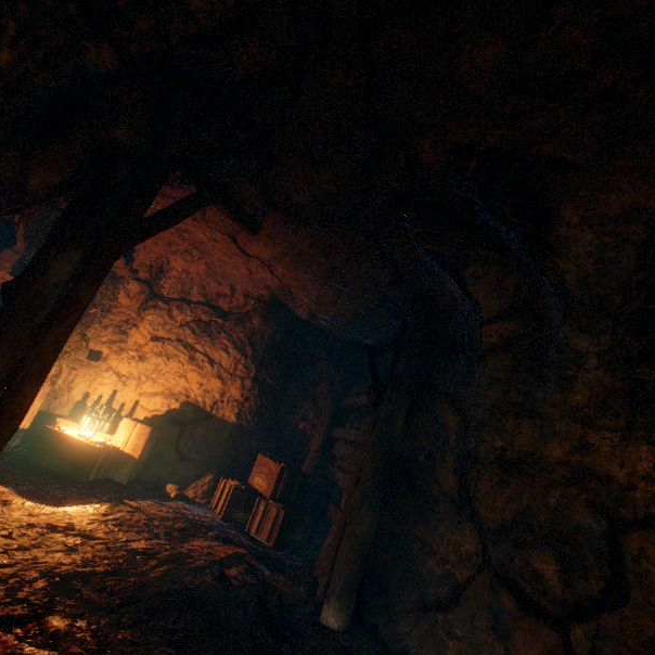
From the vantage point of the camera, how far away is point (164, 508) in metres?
5.45

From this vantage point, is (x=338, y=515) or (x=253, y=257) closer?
(x=338, y=515)

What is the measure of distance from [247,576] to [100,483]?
3583 mm

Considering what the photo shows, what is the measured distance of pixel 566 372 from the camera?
2953 millimetres

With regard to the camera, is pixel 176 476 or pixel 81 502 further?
pixel 176 476

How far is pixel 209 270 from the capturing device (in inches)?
300

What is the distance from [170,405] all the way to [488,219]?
7192 millimetres

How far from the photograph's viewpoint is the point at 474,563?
146 inches

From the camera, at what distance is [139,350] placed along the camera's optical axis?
759 centimetres

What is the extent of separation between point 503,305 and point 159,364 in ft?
23.1

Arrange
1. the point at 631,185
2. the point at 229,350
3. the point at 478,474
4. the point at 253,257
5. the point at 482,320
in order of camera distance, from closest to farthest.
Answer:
the point at 631,185
the point at 478,474
the point at 482,320
the point at 253,257
the point at 229,350

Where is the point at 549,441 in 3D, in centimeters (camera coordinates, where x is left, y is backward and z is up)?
(-188, -294, -97)

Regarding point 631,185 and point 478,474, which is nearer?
point 631,185

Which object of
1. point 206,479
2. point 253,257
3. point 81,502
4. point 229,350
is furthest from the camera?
point 229,350

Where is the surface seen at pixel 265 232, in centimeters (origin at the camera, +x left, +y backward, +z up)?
(95, -530, 145)

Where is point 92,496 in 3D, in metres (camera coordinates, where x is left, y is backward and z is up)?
(3.71, -5.47, -2.67)

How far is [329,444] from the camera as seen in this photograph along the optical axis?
826 cm

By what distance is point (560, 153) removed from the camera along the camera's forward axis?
2622 mm

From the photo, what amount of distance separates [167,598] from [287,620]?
145cm

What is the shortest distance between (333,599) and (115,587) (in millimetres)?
2414

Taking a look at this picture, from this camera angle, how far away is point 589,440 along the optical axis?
8.76 feet

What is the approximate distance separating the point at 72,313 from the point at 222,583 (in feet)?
10.8

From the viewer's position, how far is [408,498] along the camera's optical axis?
4981mm
